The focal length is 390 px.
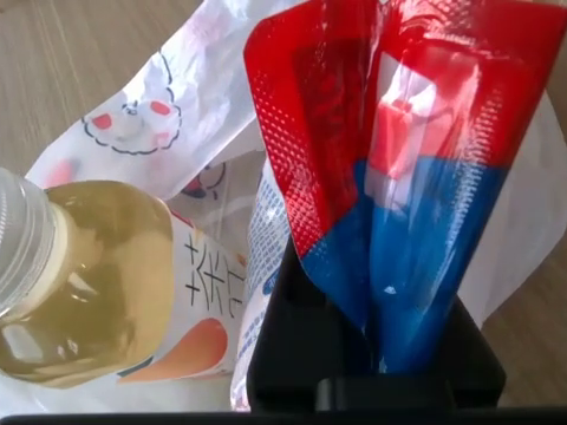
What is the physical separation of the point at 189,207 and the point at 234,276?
11.0 centimetres

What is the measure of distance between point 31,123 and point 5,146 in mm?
30

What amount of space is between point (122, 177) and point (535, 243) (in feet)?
0.766

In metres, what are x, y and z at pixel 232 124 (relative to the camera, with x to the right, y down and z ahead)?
(-0.027, -0.047, 0.210)

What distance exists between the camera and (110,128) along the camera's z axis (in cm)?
23.8

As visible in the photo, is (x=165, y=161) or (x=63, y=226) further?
(x=165, y=161)

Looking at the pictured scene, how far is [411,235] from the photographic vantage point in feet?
0.198

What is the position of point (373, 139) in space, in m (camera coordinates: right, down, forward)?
(0.015, -0.012, 0.063)

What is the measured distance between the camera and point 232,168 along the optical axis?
10.15 inches

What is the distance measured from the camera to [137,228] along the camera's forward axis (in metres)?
0.119

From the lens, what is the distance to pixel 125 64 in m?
0.356

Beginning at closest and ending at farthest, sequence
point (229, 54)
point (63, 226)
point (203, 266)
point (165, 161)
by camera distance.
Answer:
point (63, 226)
point (203, 266)
point (229, 54)
point (165, 161)

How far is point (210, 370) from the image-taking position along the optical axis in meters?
0.171

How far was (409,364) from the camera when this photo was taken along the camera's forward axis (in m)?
0.068

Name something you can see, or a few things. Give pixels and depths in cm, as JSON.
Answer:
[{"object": "bottle", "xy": [64, 283], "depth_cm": 10.3}]

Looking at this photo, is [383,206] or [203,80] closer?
[383,206]

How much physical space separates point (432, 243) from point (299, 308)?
0.105 feet

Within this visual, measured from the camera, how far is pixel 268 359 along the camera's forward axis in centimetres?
7.1
